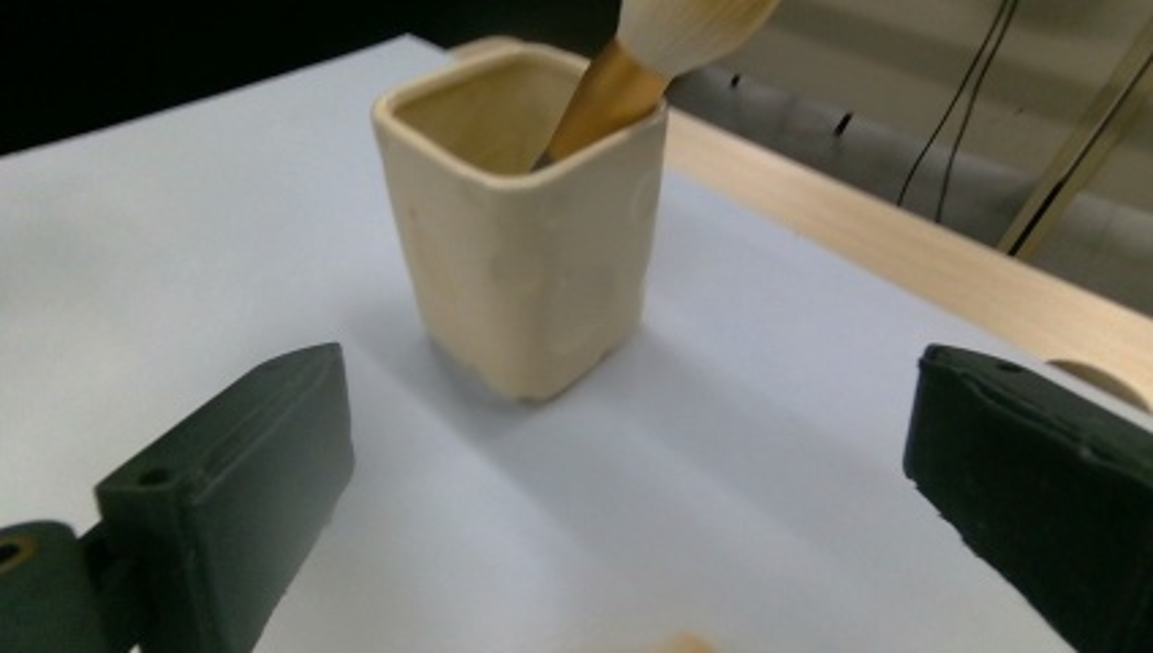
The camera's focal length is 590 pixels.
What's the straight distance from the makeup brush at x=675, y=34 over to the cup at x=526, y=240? 0.072 m
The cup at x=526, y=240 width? 0.096 m
